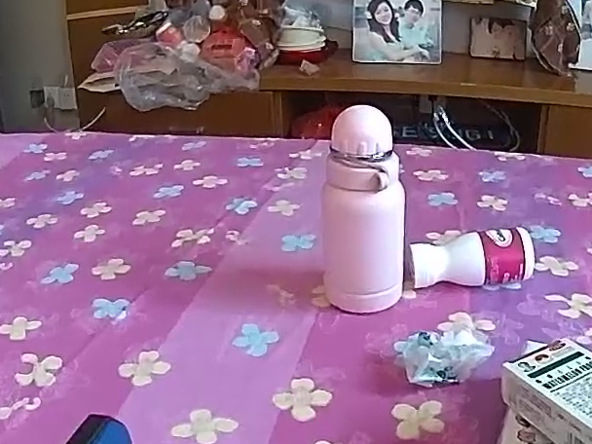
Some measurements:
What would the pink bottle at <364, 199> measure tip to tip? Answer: roughly 17.0 centimetres
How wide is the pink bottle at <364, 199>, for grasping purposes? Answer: roughly 6.5 centimetres
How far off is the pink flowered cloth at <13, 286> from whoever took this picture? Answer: roughly 52.4 centimetres
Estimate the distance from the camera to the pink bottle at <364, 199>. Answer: roughly 45.8 centimetres
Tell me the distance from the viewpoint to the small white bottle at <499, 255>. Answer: roughly 51.8 centimetres
